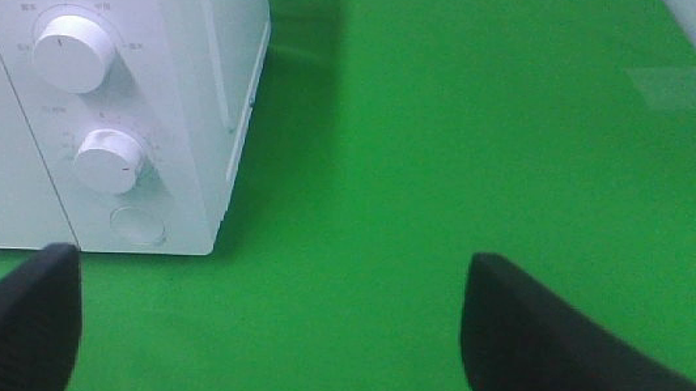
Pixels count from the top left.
keeping the gripper still, which horizontal direction in the frame should the round flush button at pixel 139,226 go to line up with it?
(A) right
(B) left
-> A
what side of the gripper is the microwave at pixel 63,3 on, horizontally speaking, in this image?
(A) right
(B) left
-> B
To bring the round flush button over to the microwave at pixel 63,3, does the robot need to move it down or up in the image?
(A) down
(B) up
-> B
